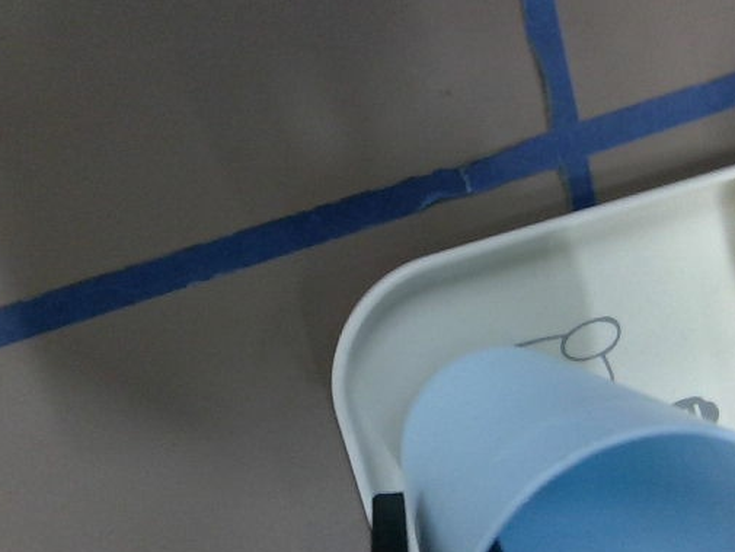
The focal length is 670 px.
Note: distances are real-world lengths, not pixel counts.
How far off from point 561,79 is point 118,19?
0.117 meters

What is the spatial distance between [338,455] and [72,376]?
7.6 cm

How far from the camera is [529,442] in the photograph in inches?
5.68

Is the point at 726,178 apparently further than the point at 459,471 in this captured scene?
Yes

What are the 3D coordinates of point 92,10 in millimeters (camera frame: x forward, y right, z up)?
(165, -66, 64)

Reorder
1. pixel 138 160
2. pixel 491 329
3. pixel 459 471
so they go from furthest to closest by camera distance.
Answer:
pixel 491 329 → pixel 138 160 → pixel 459 471

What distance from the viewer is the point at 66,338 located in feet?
0.583

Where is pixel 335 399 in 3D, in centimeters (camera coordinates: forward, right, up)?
(18.3, -0.9, -3.4)

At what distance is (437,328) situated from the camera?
191 mm

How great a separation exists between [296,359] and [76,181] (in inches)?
2.88

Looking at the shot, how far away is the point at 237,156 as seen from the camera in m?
0.177

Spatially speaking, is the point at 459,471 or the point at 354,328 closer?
the point at 459,471

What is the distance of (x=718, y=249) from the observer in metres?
0.201

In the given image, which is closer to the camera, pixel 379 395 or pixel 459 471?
pixel 459 471

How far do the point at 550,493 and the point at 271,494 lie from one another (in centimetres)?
8.0

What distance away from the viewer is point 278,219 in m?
0.182

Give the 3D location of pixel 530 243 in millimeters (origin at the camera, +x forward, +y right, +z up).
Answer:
(190, 46, 9)

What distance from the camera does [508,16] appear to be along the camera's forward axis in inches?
7.20

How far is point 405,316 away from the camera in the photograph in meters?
0.189

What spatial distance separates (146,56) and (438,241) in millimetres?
90

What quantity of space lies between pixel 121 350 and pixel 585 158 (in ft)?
0.459

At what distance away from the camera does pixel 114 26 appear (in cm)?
16.6

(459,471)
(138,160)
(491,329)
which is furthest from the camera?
(491,329)
